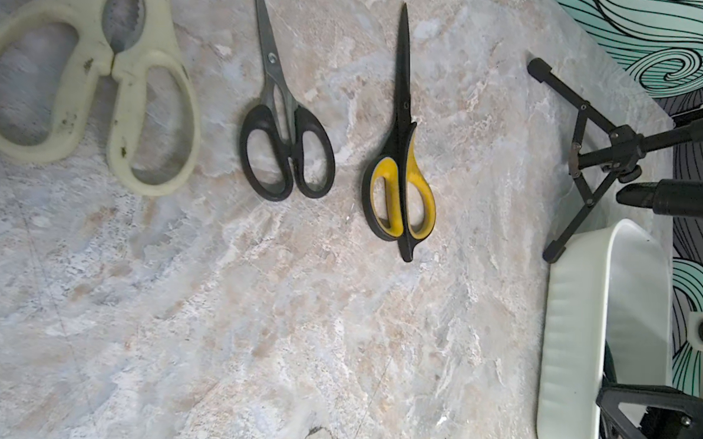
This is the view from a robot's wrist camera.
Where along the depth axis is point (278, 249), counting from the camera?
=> 24.2 cm
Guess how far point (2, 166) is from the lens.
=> 18.2 cm
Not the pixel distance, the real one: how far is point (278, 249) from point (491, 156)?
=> 22.4 cm
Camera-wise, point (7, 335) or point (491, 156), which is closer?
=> point (7, 335)
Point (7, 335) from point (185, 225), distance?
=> 8.2 cm
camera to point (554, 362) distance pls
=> 35.7 cm
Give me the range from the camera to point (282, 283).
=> 24.0 cm
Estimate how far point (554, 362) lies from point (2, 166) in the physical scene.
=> 41.3 cm
